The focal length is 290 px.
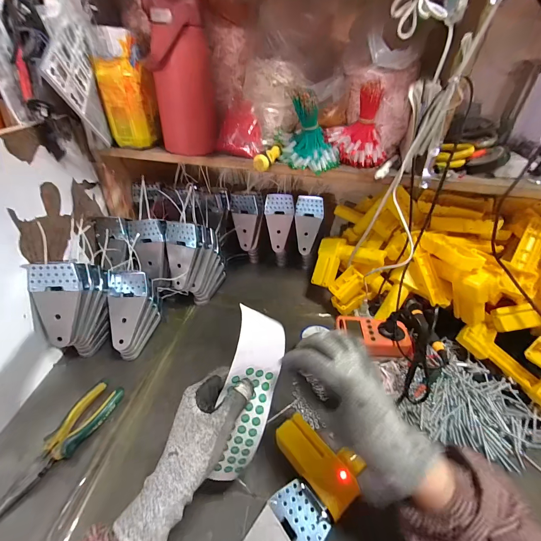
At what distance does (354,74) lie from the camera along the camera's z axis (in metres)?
0.483

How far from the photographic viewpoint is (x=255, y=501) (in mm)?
369

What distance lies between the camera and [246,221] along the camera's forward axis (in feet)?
2.231

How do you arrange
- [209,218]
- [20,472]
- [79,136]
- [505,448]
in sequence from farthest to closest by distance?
1. [209,218]
2. [79,136]
3. [505,448]
4. [20,472]

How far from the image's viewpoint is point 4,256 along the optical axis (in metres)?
0.405

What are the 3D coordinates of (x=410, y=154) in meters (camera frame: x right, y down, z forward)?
(0.226, -0.187, 0.467)

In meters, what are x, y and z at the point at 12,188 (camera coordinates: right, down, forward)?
(-0.361, -0.115, 0.405)

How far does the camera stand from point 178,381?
50.5 centimetres

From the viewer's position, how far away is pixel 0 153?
386 millimetres

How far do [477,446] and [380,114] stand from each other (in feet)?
1.813

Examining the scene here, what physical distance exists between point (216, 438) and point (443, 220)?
0.573m

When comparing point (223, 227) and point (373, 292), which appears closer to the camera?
point (373, 292)

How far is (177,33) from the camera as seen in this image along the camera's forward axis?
1.349 feet

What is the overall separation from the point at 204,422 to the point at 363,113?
1.669 feet

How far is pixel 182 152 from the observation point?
519 mm

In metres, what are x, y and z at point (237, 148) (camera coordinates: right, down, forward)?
(-0.058, -0.218, 0.517)

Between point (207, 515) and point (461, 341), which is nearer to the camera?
point (207, 515)

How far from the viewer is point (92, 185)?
1.861 feet

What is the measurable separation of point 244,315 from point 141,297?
0.856ft

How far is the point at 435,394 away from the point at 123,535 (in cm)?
47.3

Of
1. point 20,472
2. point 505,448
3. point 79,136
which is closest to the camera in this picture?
point 20,472

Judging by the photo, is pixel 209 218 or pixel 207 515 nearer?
pixel 207 515

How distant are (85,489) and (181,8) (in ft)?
2.131
